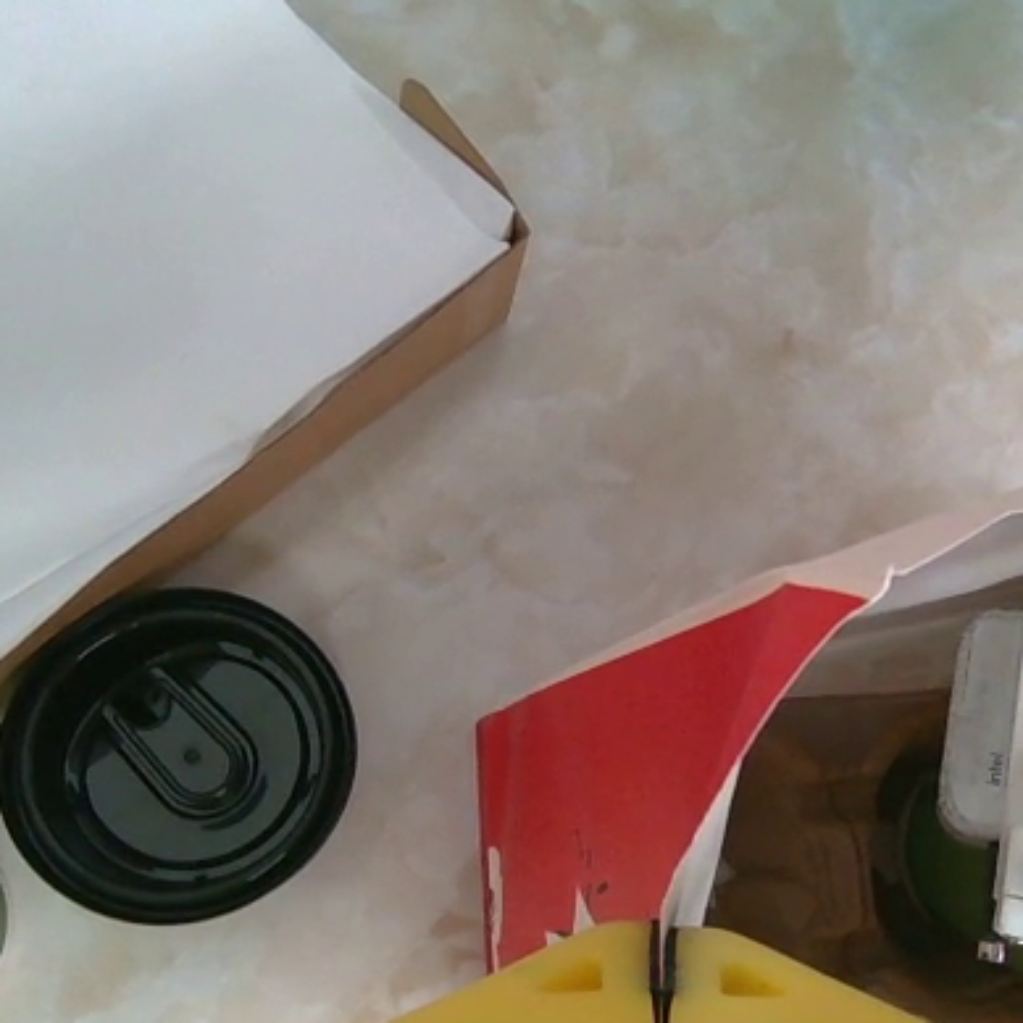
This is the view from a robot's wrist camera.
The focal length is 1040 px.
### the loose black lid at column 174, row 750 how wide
About 8.9 cm

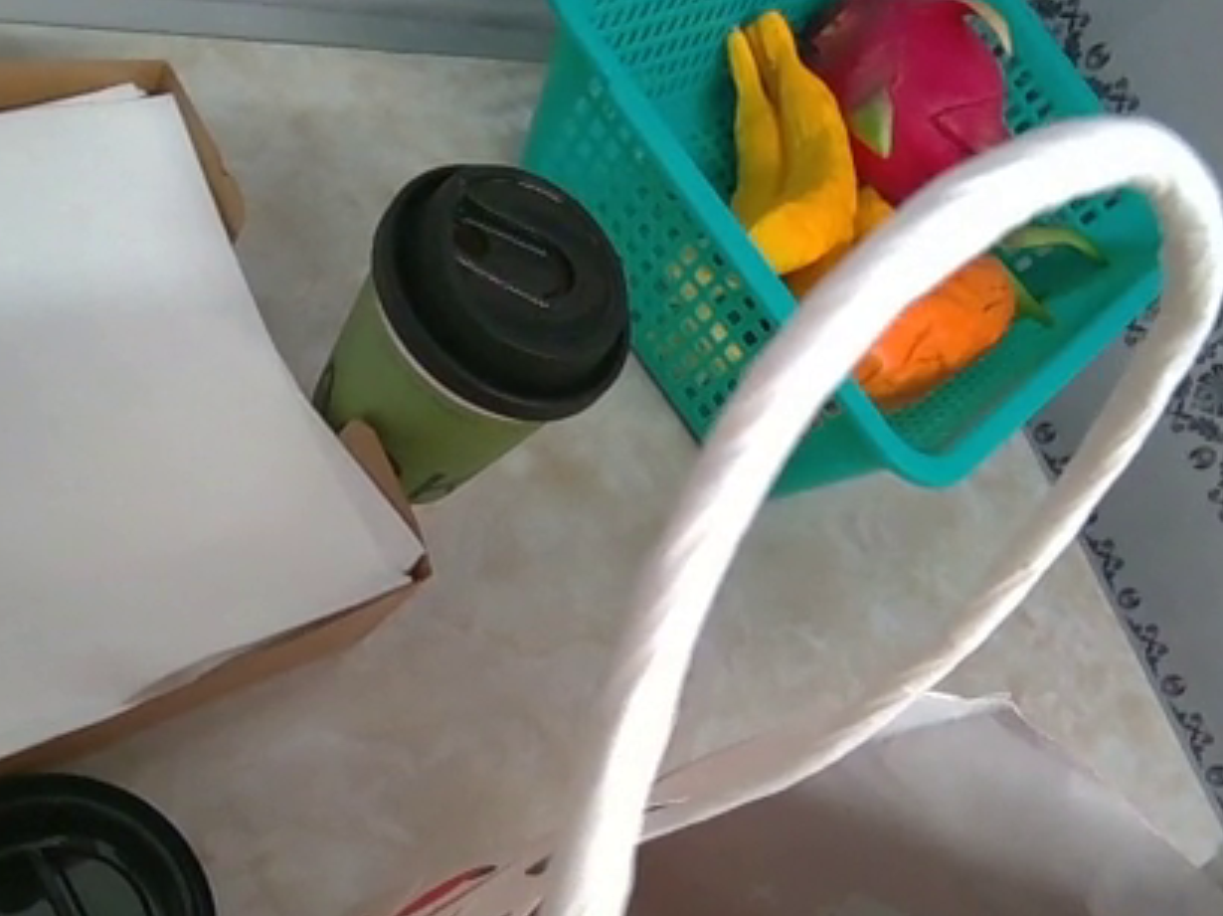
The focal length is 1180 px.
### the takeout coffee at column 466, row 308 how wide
About 8.2 cm

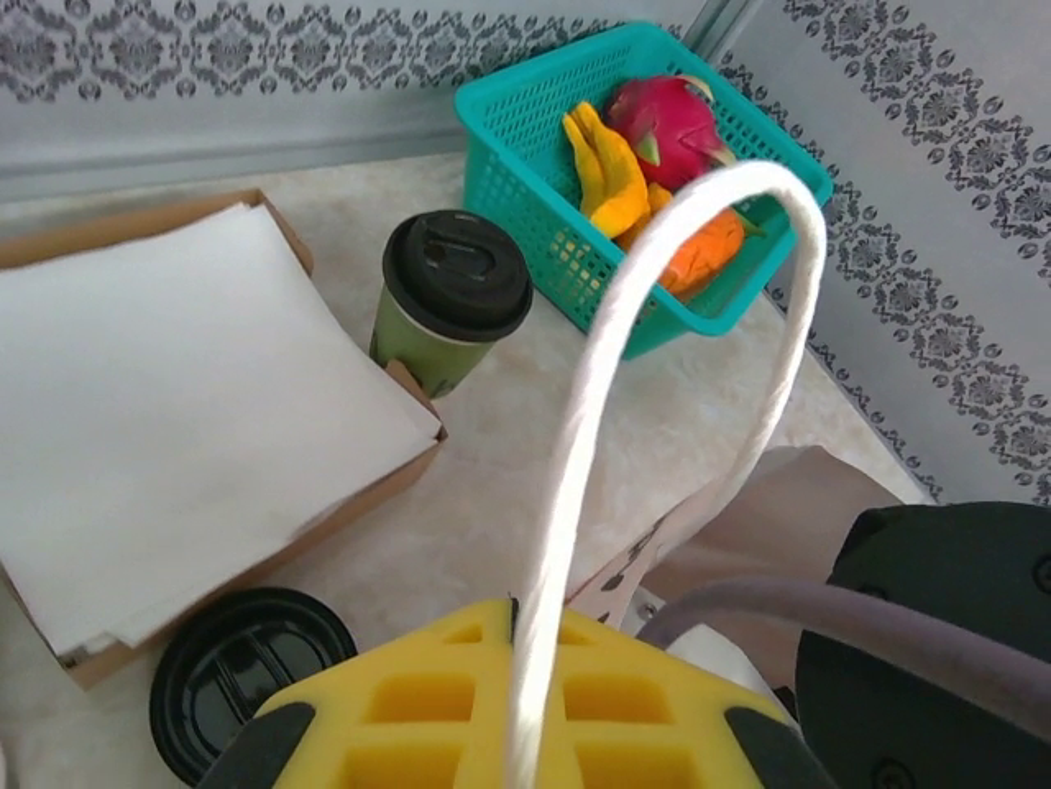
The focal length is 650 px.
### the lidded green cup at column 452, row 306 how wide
About 7.9 cm

